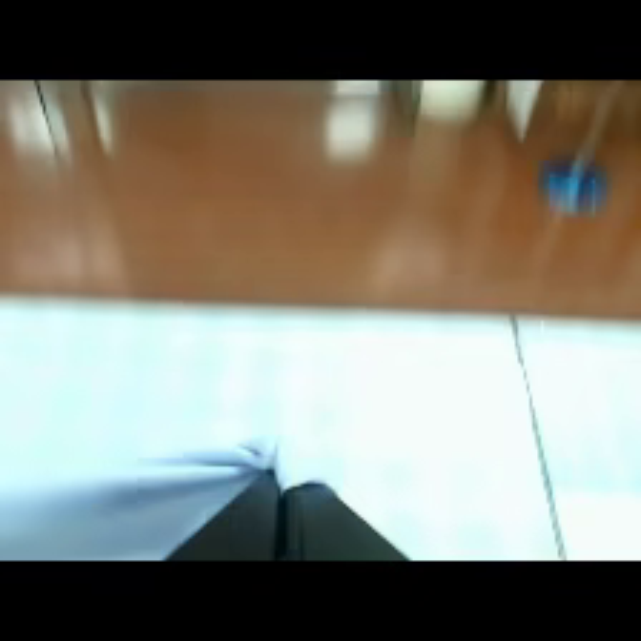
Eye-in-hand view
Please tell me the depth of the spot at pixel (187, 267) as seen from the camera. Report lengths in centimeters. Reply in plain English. Seen from the camera, the spot at pixel (187, 267) lies at a depth of 91.4 cm.
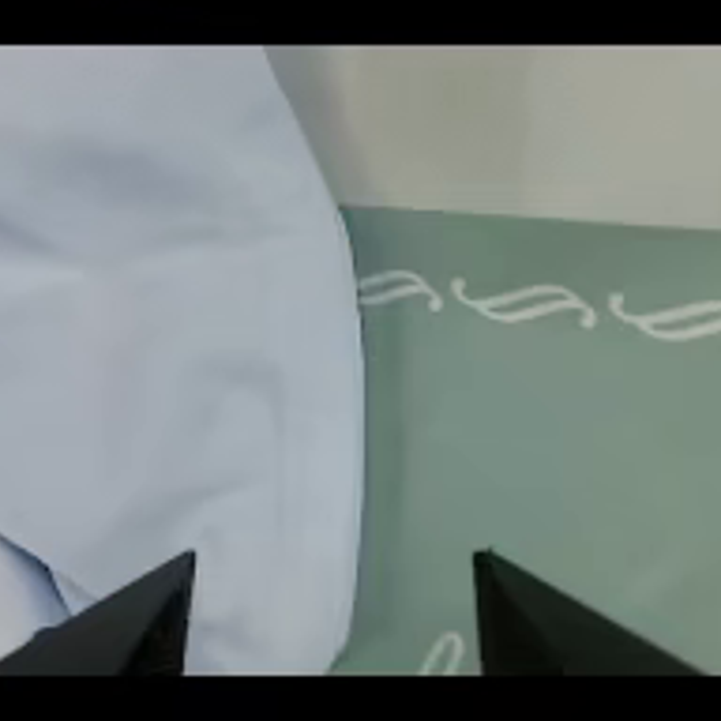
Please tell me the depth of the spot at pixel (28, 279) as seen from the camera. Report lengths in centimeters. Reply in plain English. Seen from the camera, the spot at pixel (28, 279) lies at a depth of 25.3 cm.
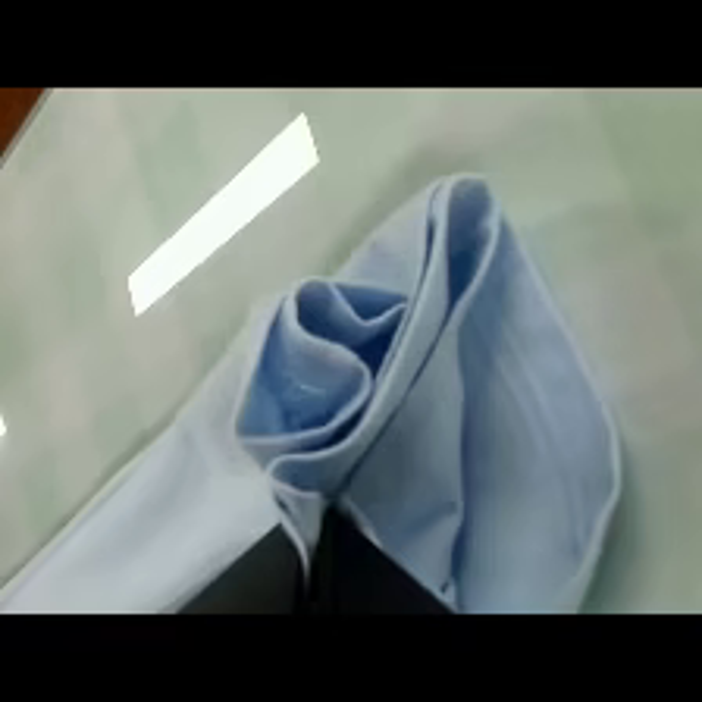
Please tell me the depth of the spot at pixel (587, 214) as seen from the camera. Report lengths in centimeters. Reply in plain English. Seen from the camera, the spot at pixel (587, 214) lies at a depth of 15.9 cm.
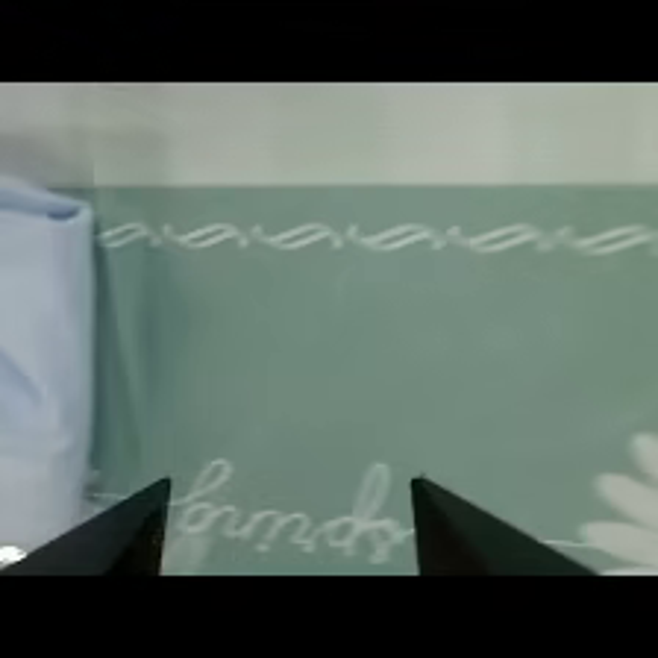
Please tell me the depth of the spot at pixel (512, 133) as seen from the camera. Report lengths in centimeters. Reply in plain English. Seen from the camera, the spot at pixel (512, 133) lies at a depth of 22.7 cm.
